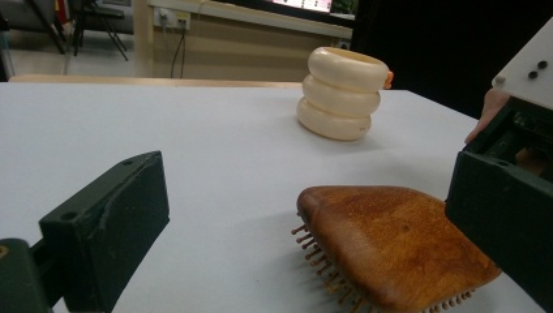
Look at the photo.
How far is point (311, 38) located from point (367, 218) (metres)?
Just about 1.725 metres.
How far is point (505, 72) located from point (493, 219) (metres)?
Just about 0.158 metres.
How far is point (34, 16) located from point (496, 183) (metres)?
Just about 3.447 metres.
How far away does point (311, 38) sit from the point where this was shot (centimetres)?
Maybe 170.6 centimetres.
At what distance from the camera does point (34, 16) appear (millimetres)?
That's 2455 millimetres.
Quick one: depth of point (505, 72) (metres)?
About 0.185 metres from the camera.
